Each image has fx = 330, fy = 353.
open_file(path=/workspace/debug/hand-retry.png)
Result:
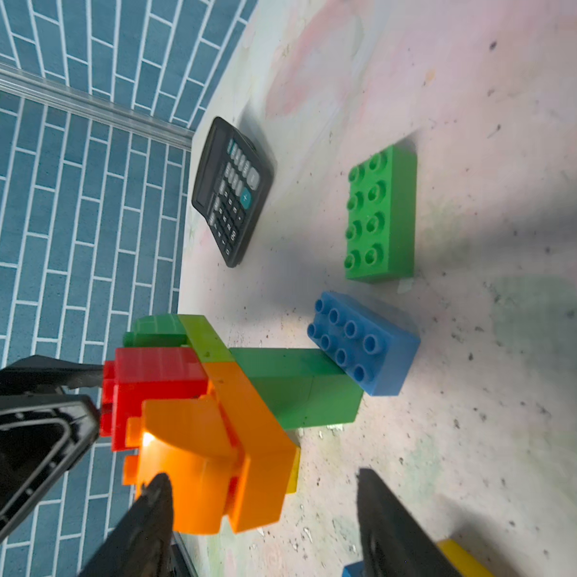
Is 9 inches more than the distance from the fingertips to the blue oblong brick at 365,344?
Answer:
yes
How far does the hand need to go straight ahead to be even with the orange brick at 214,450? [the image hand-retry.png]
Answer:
~0.4 inches
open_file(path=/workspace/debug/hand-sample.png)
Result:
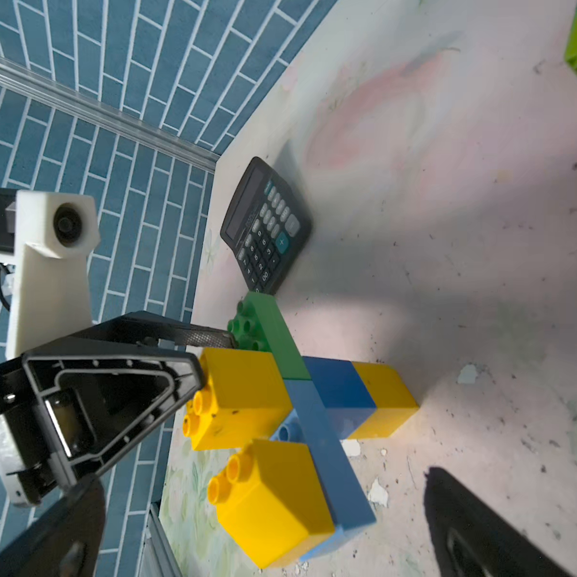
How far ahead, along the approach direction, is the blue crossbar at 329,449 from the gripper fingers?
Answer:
~1.5 inches
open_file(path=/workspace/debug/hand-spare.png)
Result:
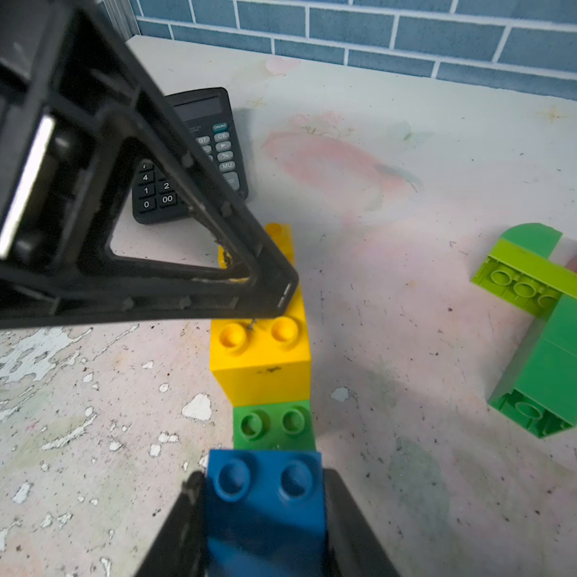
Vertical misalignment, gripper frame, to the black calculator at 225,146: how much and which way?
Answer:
up 2.7 inches
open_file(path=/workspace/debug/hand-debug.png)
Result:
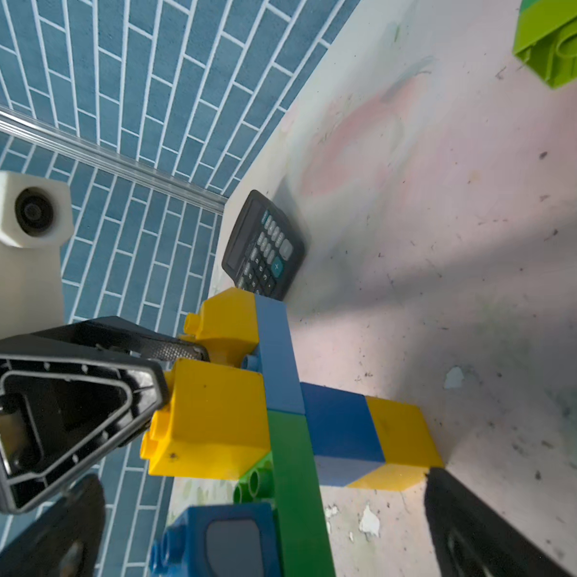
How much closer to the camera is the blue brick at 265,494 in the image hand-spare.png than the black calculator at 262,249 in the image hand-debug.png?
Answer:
12.7 inches
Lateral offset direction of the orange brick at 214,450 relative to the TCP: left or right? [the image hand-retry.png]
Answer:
left
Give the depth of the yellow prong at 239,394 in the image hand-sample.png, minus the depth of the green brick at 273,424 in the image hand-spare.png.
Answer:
1.0 inches
